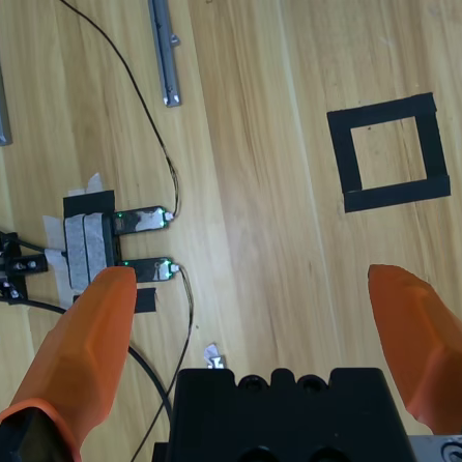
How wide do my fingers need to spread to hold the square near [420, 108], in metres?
0.101
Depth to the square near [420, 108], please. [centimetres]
39.3
